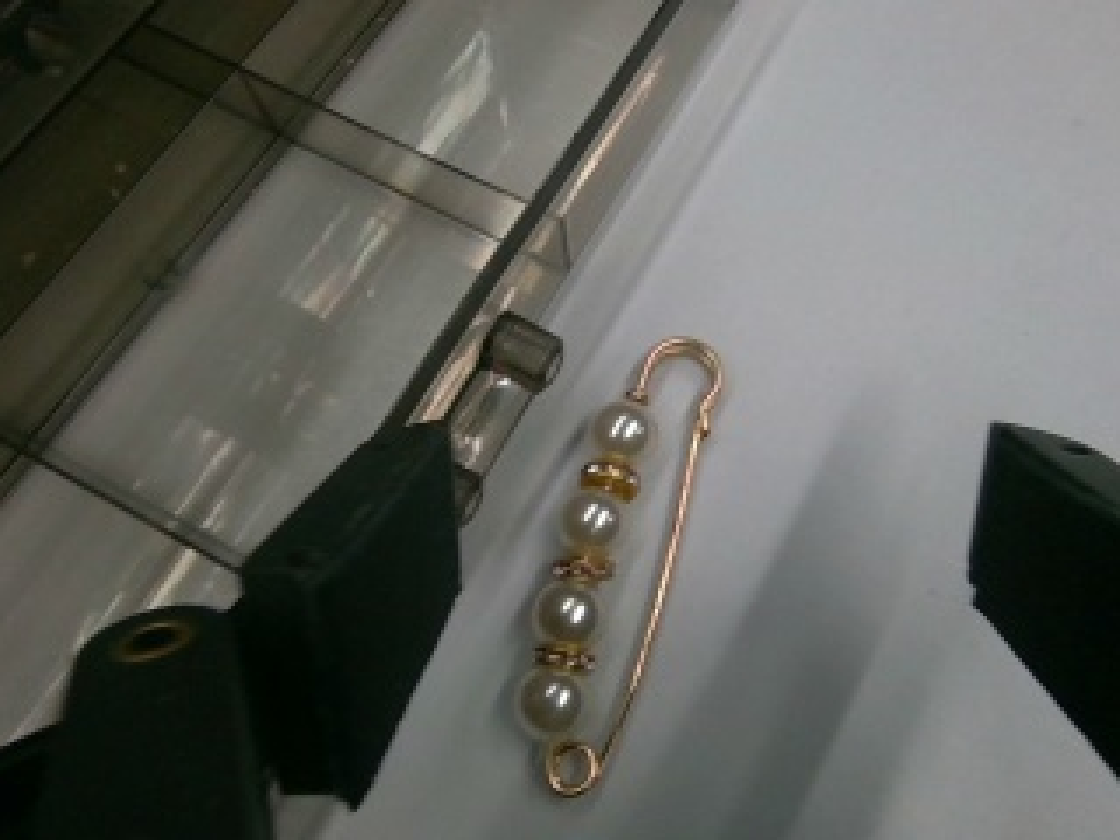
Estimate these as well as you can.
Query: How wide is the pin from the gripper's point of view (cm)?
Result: 1.7
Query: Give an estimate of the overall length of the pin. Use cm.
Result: 7.8
